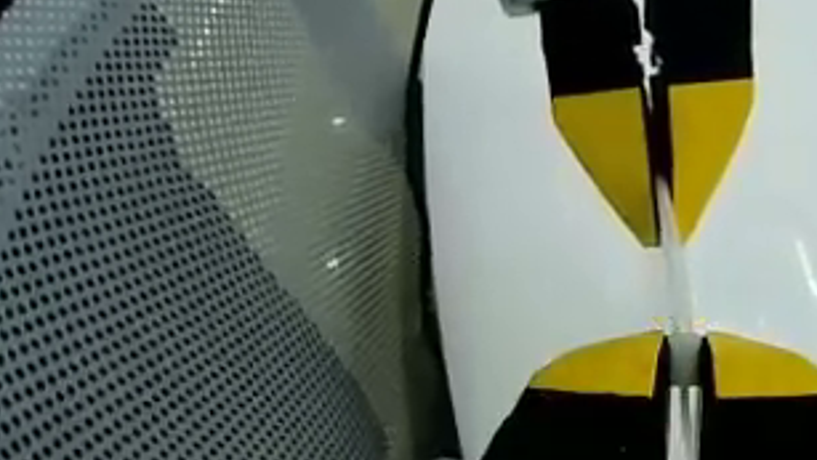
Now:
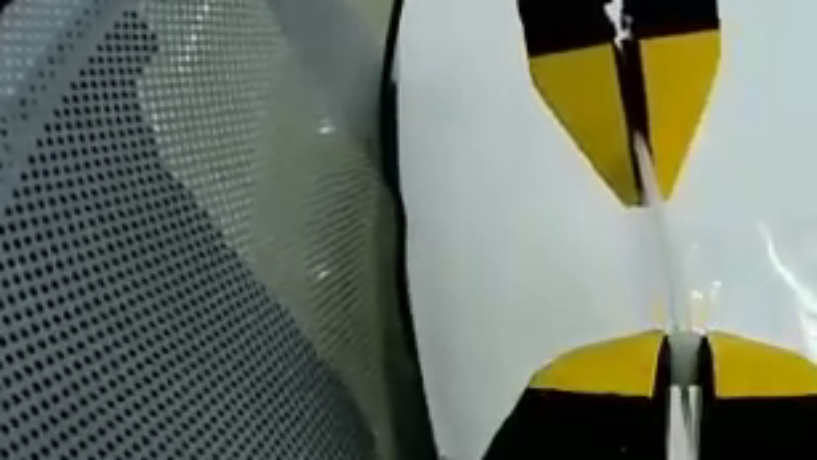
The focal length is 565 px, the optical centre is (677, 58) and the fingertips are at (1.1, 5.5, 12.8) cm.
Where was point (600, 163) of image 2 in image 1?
[619, 204]
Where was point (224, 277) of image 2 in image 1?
[242, 277]
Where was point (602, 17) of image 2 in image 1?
[630, 58]
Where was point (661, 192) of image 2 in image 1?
[680, 235]
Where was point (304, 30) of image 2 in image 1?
[327, 27]
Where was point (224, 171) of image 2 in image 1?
[246, 170]
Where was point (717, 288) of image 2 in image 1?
[719, 287]
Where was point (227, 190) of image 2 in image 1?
[249, 190]
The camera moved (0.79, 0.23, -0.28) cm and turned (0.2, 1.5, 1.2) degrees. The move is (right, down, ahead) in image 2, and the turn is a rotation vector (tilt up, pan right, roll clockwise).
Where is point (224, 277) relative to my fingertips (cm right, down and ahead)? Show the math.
Same point in image 1: (242, 277)
Lens distortion: too large to triangulate
Depth ≈ 15.2 cm
Right of the camera ≈ -17.3 cm
Down from the camera ≈ 8.4 cm
From the fingertips = (right, down, depth) - fingertips = (-17.3, 8.4, 15.2) - (1.1, 5.5, 12.8) = (-18.4, 2.9, 2.4) cm
Would closing now pinch that exact spot? no
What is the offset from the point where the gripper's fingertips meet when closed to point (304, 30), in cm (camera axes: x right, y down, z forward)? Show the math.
Same point in image 1: (327, 27)
Lens distortion: too large to triangulate
Depth ≈ 25.6 cm
Right of the camera ≈ -20.1 cm
Down from the camera ≈ -1.5 cm
From the fingertips = (right, down, depth) - fingertips = (-20.1, -1.5, 25.6) - (1.1, 5.5, 12.8) = (-21.2, -7.0, 12.8) cm
Would closing now pinch that exact spot? no
